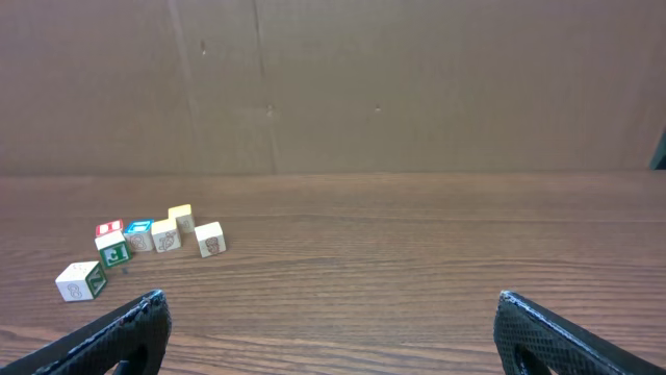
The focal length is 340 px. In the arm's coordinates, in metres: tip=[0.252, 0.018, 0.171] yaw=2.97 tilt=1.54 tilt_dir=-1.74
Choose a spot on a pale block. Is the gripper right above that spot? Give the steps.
Pale block: pixel (164, 227)
Spot straight below the gripper: below the picture
Error right in the picture ≈ -0.225 m
Error up in the picture ≈ 0.296 m
Picture right, in the arm's axes = (cos(yaw), sin(yaw)) = (cos(2.97), sin(2.97)) = (-0.985, 0.171)
Picture up, in the arm's axes = (-sin(yaw), cos(yaw)) = (-0.171, -0.985)
Move = error right × picture right + error up × picture up = -0.225 × (-0.985, 0.171) + 0.296 × (-0.171, -0.985) = (0.171, -0.330) m
New position = tip + move = (0.252, 0.018) + (0.171, -0.330) = (0.423, -0.312) m
Distance to move = √(0.171² + (-0.330)²) = 0.372 m
Lined up (within 0.02 m)? 0.372 ≥ 0.02, so no
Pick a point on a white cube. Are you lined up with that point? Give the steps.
White cube: pixel (209, 232)
Spot straight below the gripper: below the picture
Error right in the picture ≈ -0.160 m
Error up in the picture ≈ 0.282 m
Picture right, in the arm's axes = (cos(yaw), sin(yaw)) = (cos(2.97), sin(2.97)) = (-0.985, 0.171)
Picture up, in the arm's axes = (-sin(yaw), cos(yaw)) = (-0.171, -0.985)
Move = error right × picture right + error up × picture up = -0.160 × (-0.985, 0.171) + 0.282 × (-0.171, -0.985) = (0.109, -0.305) m
New position = tip + move = (0.252, 0.018) + (0.109, -0.305) = (0.361, -0.287) m
Distance to move = √(0.109² + (-0.305)²) = 0.324 m
Lined up (within 0.02 m)? 0.324 ≥ 0.02, so no
